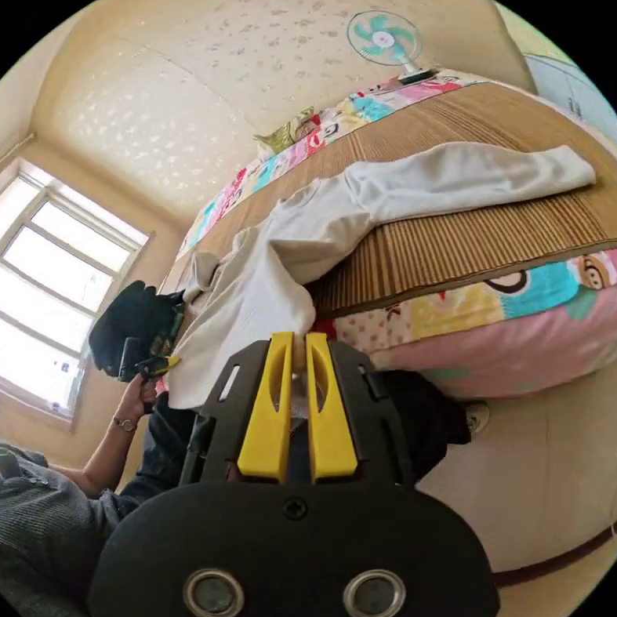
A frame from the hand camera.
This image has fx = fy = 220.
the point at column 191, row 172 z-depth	169.5 centimeters
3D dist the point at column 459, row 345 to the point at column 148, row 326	98.8 centimeters
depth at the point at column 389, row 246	37.7 centimeters
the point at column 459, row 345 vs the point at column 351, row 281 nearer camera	the point at column 459, row 345
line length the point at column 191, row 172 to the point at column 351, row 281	214.0 centimeters
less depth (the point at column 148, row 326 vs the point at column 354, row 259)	the point at column 354, row 259
